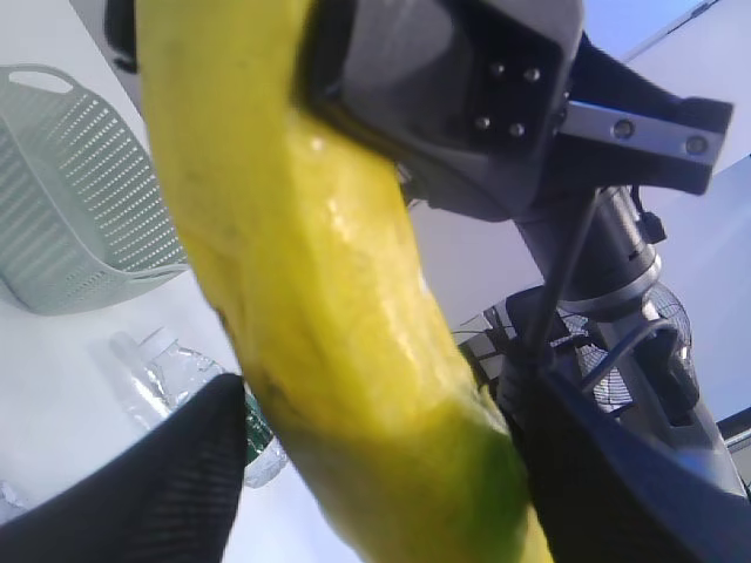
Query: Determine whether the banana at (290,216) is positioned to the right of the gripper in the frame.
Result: no
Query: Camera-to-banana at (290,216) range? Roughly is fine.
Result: approx. 88 mm
